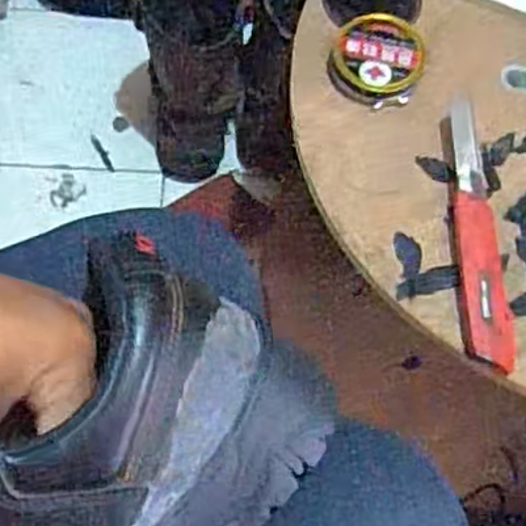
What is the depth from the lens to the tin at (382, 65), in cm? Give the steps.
Edges: (328, 59), (424, 59)
Real size across the view ~ 7.5 cm
Apparent size = 424 - 328 = 96 px
Focal length ~ 780 px
Depth = focal length * real size / apparent size = 780 * 7.5 / 96 = 60.9 cm
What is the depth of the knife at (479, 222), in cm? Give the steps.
Edges: (459, 102), (494, 369)
Real size across the view ~ 19.5 cm
Apparent size = sqrt((494 - 459)**2 + (369 - 102)**2) = 269 px
Depth = focal length * real size / apparent size = 780 * 19.5 / 269 = 56.5 cm
